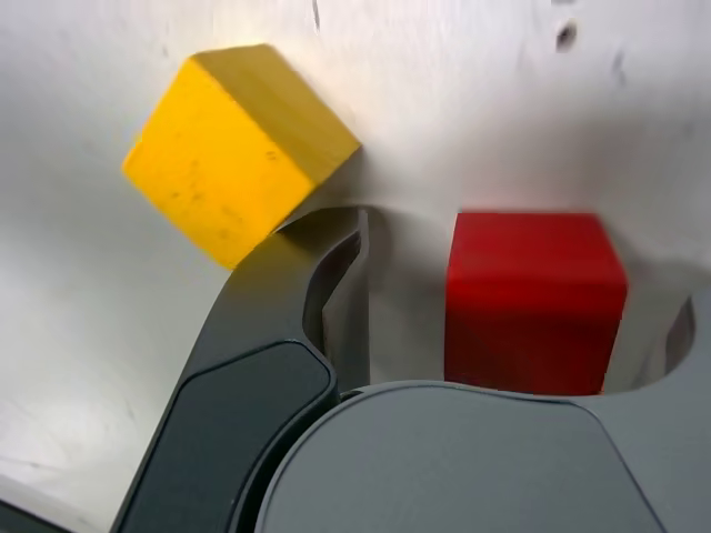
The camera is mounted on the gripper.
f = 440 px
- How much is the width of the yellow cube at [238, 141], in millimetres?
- 54 mm
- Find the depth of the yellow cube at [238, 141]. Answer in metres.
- 0.103 m
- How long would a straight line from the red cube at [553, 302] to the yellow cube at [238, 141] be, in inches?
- 3.2 in
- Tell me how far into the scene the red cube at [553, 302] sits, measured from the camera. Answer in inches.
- 3.8 in
